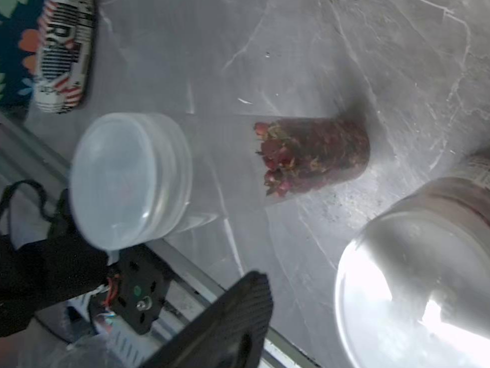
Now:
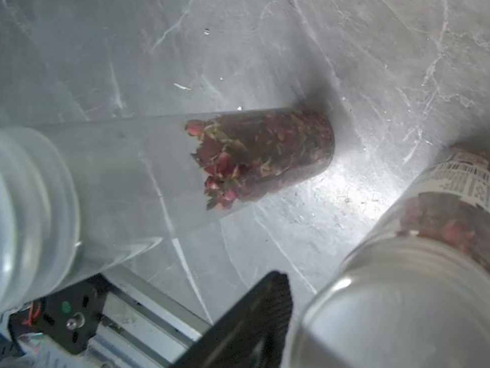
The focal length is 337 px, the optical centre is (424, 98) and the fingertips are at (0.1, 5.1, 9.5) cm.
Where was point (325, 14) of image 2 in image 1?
[365, 40]
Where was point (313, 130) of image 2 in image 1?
[352, 138]
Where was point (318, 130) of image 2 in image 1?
[357, 139]
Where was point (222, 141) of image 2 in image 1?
[282, 139]
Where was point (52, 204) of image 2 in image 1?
[177, 170]
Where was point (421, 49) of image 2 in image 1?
[447, 69]
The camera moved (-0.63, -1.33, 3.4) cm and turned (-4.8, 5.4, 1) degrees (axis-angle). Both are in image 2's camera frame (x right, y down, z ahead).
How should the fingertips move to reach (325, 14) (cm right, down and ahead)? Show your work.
In image 1: (365, 40)
Lens distortion: small
Without the rotation = (365, 40) rotated by (4.8, -5.4, -1) degrees = (329, 10)
Disparity in x = 329 - 325 = 4 px, too small to triangulate
Depth ~ 26.7 cm
Right of the camera ~ -7.9 cm
Down from the camera ~ -6.2 cm
From the fingertips = (right, down, depth) - fingertips = (-7.9, -6.2, 26.7) - (0.1, 5.1, 9.5) = (-8.0, -11.3, 17.2) cm
Between the fingers? no
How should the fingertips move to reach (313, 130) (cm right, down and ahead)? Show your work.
In image 1: (352, 138)
Lens distortion: small, but non-square pixels can throw off triangulation
Depth ~ 24.3 cm
Right of the camera = (x - centre x) * depth / focal length = (313 - 424) * 24.3 / 337 = -8.0 cm
Down from the camera = (y - centre y) * depth / focal length = (130 - 98) * 24.3 / 337 = 2.3 cm
From the fingertips = (right, down, depth) - fingertips = (-8.0, 2.3, 24.3) - (0.1, 5.1, 9.5) = (-8.1, -2.8, 14.8) cm
Between the fingers? no
